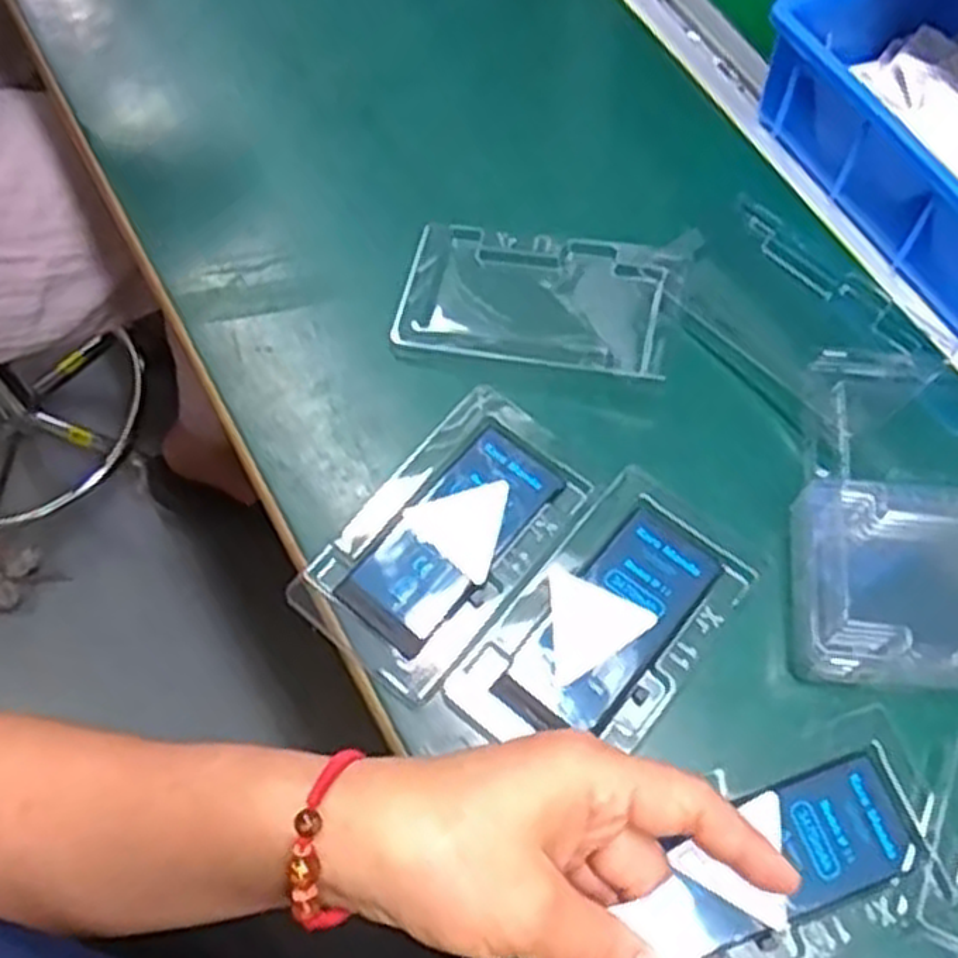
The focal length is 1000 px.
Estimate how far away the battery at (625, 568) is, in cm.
40.1
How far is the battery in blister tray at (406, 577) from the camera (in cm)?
41.7
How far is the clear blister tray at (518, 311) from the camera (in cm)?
46.3
